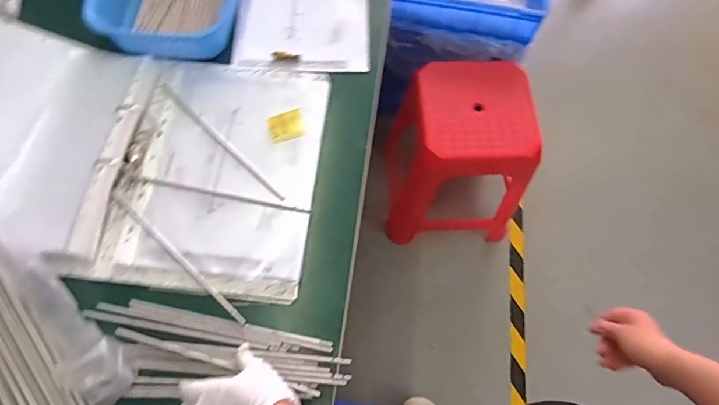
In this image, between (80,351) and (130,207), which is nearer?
(80,351)

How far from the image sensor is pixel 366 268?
3.906 ft

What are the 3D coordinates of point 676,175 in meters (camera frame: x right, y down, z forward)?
(1.051, -0.090, 1.536)

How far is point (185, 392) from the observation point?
497mm

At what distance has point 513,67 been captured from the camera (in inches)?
40.40

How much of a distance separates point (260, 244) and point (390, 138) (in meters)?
0.71

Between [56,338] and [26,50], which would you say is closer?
[56,338]

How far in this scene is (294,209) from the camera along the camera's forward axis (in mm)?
606

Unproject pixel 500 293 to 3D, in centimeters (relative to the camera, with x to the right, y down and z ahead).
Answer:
(37.7, 24.4, 123.8)

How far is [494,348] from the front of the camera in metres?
1.19

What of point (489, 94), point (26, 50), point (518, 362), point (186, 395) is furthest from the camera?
point (518, 362)

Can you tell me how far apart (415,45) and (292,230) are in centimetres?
70.1

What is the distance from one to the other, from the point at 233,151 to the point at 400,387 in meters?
0.75

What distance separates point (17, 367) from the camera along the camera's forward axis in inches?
20.12

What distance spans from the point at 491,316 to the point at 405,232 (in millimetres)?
315

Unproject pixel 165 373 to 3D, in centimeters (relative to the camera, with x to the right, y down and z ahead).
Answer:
(-22.2, 19.6, 53.1)

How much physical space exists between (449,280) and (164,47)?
88.8cm

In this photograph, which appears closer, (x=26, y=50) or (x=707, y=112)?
(x=26, y=50)

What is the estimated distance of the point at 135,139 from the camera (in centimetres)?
63.5

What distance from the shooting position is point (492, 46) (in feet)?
3.60

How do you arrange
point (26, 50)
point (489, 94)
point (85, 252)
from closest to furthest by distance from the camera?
point (85, 252)
point (26, 50)
point (489, 94)

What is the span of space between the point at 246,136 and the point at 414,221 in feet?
2.32

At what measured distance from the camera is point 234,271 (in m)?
0.58
